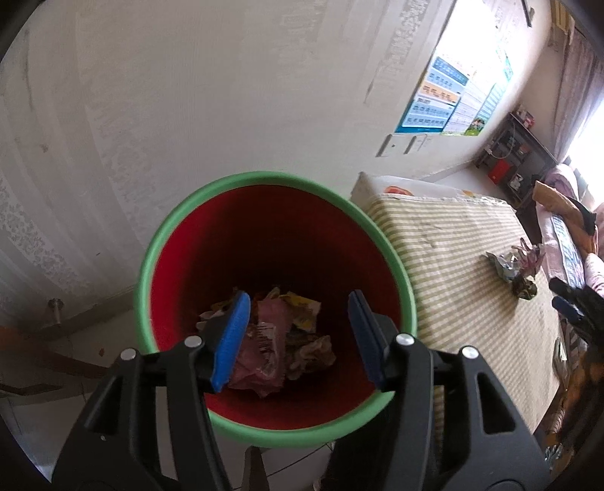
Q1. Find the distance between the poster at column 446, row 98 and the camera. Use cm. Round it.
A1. 60 centimetres

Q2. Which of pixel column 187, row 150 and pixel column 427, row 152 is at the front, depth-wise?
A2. pixel column 187, row 150

